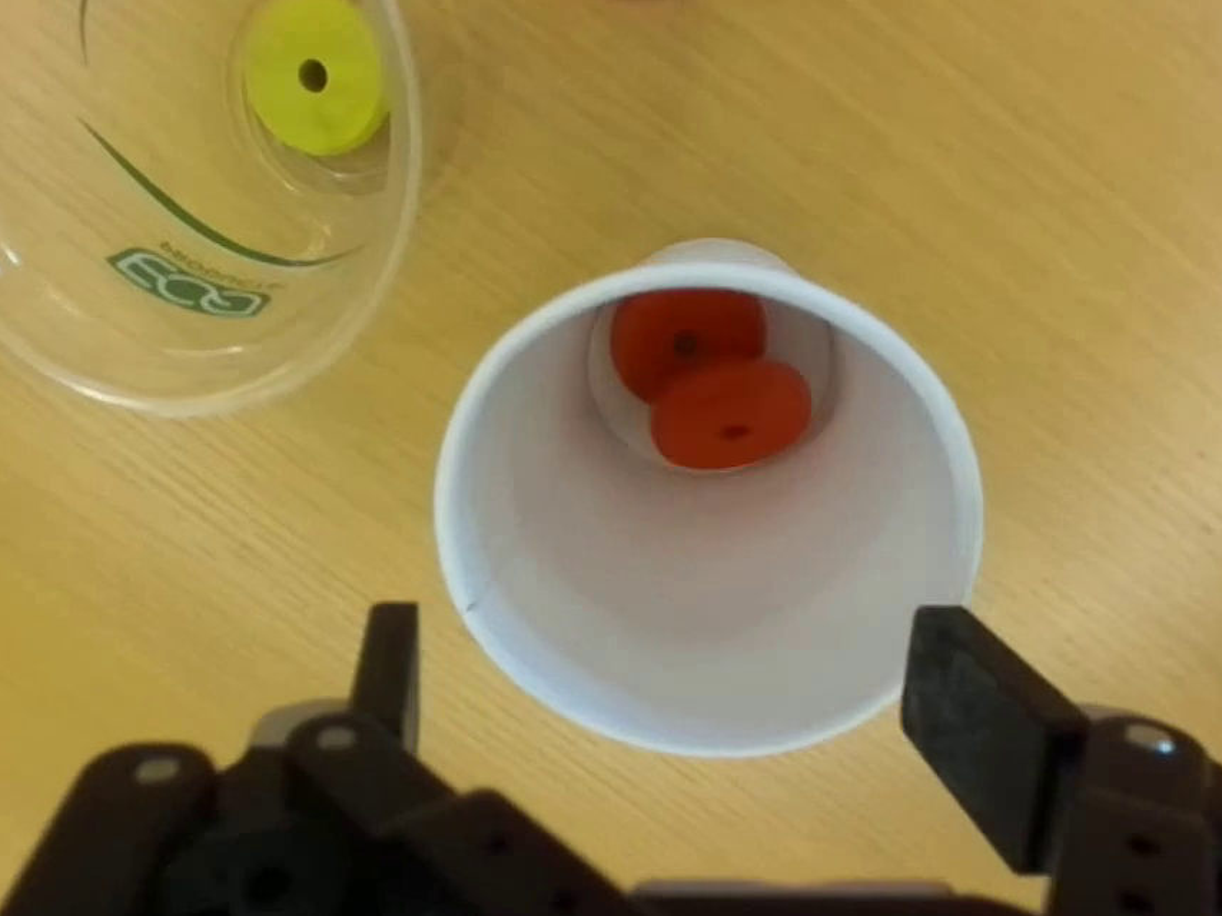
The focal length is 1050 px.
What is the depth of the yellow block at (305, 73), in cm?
26.2
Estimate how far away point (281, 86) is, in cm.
25.5
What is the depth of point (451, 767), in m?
0.35
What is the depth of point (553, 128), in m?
0.26
